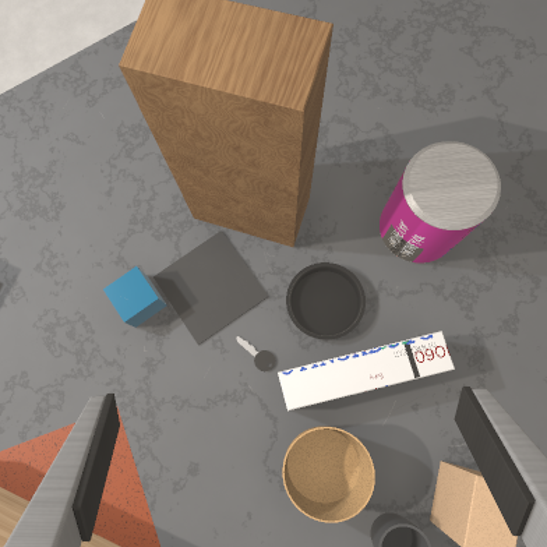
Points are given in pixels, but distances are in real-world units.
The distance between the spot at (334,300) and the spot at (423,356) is 3.9 in.
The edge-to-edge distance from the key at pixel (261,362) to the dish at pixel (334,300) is 1.4 in.
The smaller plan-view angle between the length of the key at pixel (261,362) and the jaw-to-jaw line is 34°.
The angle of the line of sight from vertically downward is 13°.
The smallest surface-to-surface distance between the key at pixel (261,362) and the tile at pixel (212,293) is 0.6 in.
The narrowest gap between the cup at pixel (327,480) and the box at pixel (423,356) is 0.7 in.
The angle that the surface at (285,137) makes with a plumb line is 0°.
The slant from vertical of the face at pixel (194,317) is 90°.
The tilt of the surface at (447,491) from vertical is 0°.
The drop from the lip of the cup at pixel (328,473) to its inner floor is 2.1 in.
